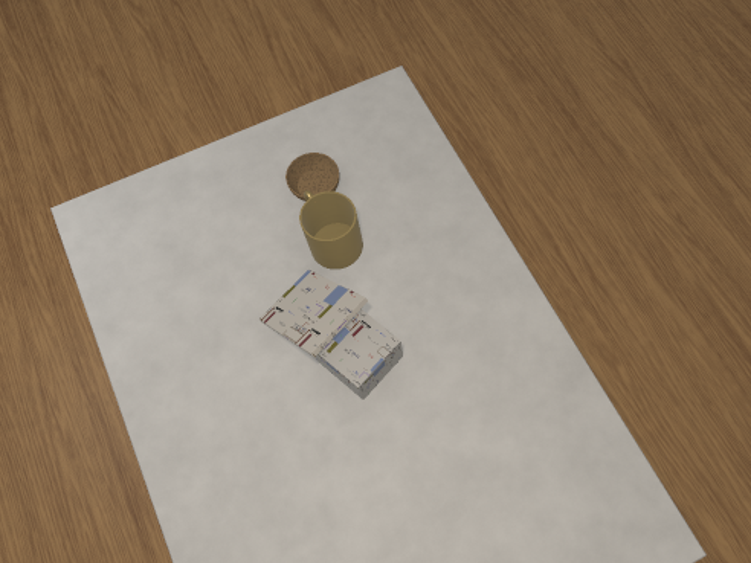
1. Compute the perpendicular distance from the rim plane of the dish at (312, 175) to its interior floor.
0.033 meters
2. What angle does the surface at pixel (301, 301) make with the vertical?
55 deg
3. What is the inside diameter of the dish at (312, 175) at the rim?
0.089 meters
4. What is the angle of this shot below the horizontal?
65 deg
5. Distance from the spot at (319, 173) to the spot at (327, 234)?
0.127 meters
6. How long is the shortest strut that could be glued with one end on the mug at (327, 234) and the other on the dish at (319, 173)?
0.009 meters
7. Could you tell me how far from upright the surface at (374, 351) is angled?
90 deg
